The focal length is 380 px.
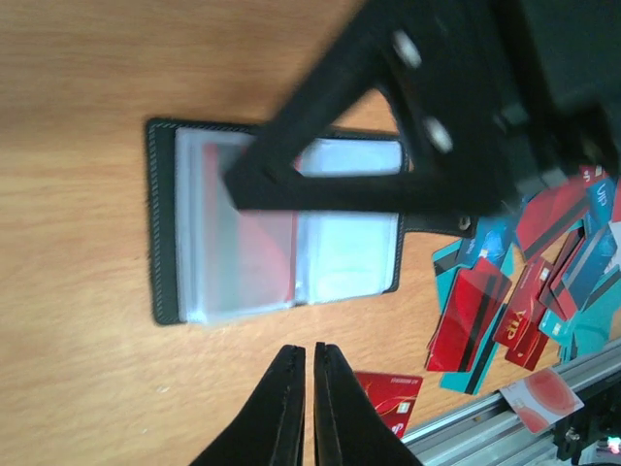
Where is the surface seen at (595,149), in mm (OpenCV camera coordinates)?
(61, -17, 80)

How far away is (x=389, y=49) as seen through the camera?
0.094 metres

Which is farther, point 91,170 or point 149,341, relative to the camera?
point 149,341

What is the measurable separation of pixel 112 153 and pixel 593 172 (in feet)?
1.250

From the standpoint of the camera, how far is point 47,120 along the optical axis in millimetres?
160

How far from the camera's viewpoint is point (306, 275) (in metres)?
0.219

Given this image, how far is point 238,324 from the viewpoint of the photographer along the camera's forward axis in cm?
21.8

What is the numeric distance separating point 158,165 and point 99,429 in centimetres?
14.0

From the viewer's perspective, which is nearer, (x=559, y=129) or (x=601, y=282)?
(x=559, y=129)

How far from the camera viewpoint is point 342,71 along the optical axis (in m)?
0.101

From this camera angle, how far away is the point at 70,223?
0.171 metres

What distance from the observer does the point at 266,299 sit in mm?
210

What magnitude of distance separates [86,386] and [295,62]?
198 mm

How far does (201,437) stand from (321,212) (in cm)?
18.1

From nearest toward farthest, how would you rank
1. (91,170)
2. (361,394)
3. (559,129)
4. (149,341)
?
(361,394)
(559,129)
(91,170)
(149,341)

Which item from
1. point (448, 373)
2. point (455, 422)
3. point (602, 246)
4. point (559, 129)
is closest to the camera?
point (559, 129)

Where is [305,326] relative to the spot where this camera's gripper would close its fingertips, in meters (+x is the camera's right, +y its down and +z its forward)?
(-0.002, 0.027, 0.144)

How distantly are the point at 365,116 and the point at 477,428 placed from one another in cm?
30.8

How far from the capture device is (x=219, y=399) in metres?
0.222

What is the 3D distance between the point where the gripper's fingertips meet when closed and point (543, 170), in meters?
0.077

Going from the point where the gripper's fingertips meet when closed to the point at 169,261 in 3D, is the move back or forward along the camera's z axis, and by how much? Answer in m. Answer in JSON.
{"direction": "forward", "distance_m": 0.094}

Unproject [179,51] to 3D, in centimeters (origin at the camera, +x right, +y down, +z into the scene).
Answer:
(-6.0, -8.4, 17.7)

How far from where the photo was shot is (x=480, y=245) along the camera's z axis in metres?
0.295

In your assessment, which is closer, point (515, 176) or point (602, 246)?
point (515, 176)

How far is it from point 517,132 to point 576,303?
1.171 ft

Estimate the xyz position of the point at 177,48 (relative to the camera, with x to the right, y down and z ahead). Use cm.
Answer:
(-6.1, -8.5, 17.6)

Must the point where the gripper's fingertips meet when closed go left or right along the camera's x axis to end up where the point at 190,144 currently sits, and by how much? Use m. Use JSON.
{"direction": "left", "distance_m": 0.056}
